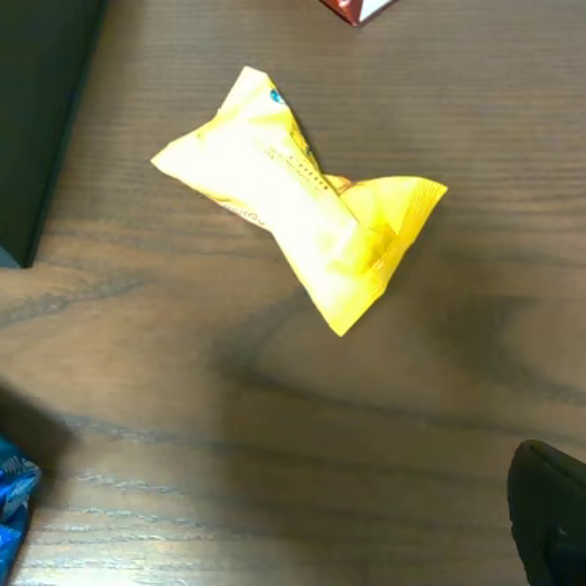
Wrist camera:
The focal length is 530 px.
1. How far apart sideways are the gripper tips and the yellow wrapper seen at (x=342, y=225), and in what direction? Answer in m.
Right: 0.034 m
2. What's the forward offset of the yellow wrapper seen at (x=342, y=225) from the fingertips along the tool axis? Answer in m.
0.107 m
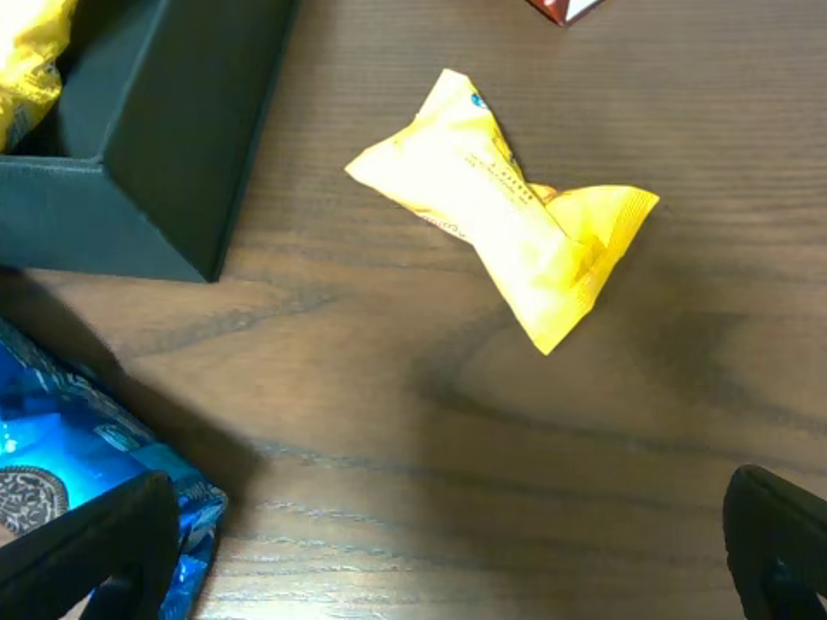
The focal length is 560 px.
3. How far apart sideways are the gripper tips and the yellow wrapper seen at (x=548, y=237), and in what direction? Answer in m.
Right: 0.034 m
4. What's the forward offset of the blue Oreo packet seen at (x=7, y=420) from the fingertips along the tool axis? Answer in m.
0.065 m
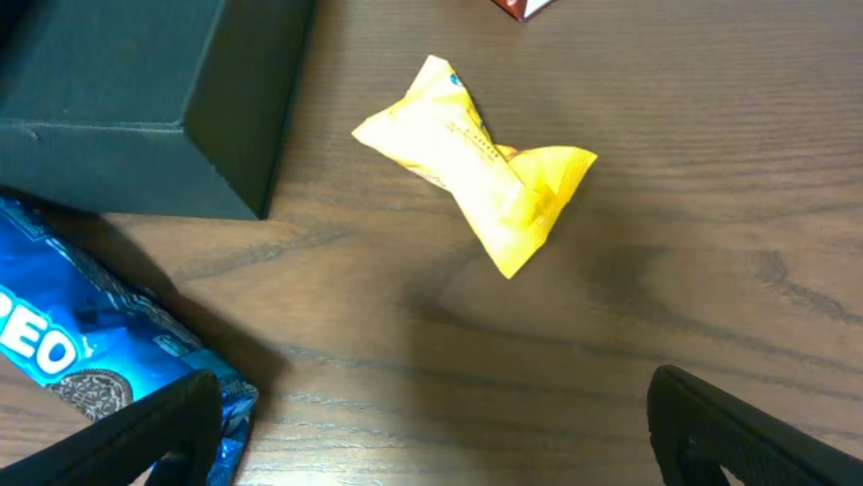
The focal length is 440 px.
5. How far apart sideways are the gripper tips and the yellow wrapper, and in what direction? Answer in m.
Right: 0.034 m
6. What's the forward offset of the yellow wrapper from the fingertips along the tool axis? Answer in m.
0.106 m
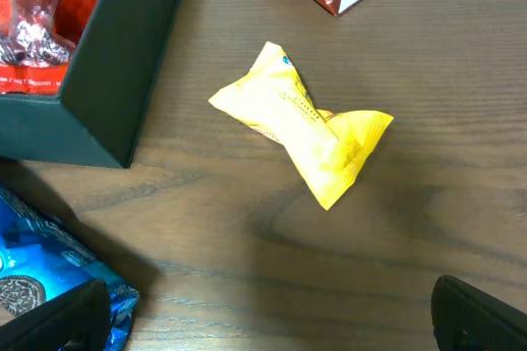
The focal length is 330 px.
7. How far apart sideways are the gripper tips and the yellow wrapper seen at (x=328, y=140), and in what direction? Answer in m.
Right: 0.035 m
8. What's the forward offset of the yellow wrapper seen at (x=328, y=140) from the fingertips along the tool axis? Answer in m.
0.107 m
